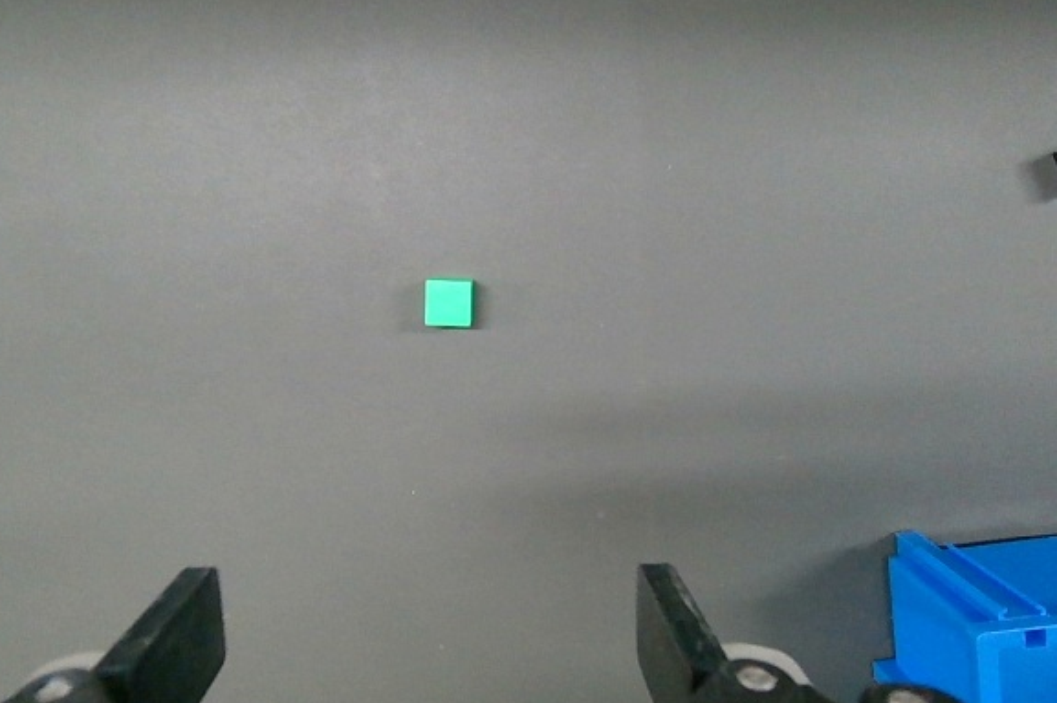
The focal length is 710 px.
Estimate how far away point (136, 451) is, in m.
0.611
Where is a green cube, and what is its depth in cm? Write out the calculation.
Position in the image: (447, 295)
Edge pixels: (425, 302), (473, 302)
Size in the image = 473 - 425 = 48 px
True size: about 3.7 cm
Distance = focal length * true size / size in the image = 710 * 3.7 / 48 = 54.7 cm
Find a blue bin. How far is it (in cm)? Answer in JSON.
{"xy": [973, 606], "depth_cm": 48.0}
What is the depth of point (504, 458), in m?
0.597
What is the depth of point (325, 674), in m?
0.636
